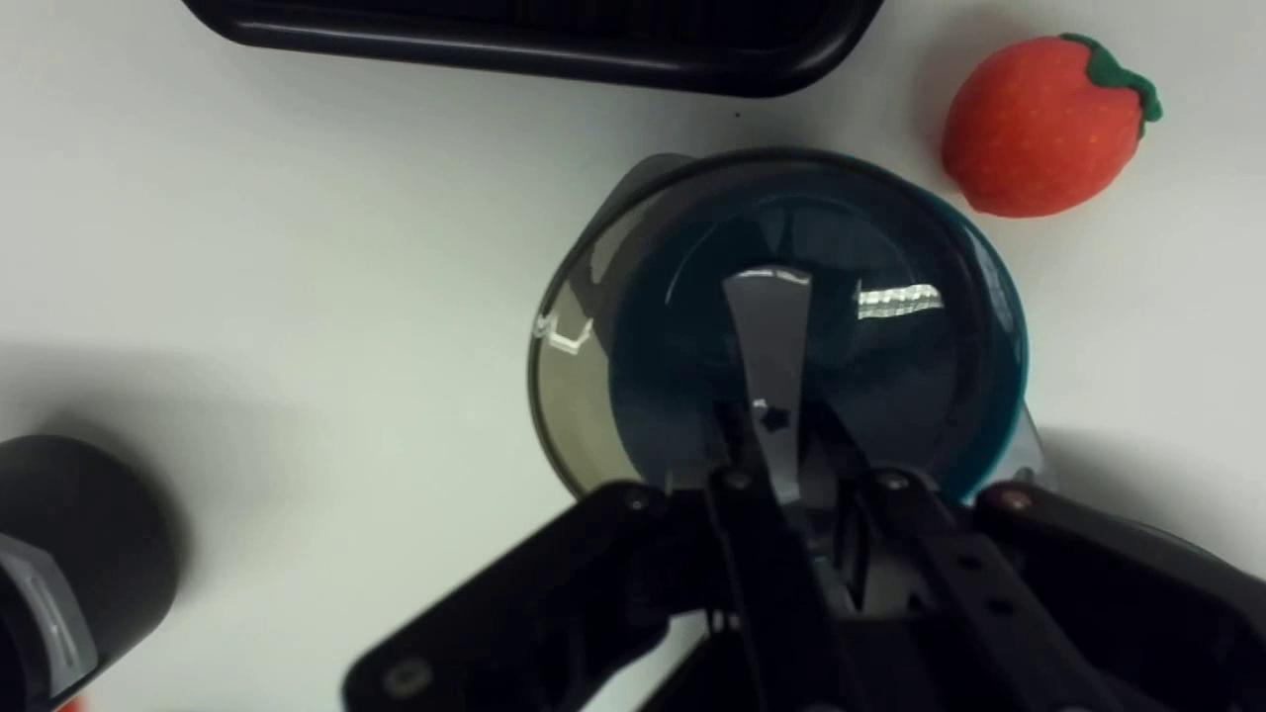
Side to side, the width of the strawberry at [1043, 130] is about 5 cm.
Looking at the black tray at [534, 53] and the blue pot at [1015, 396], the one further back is the black tray.
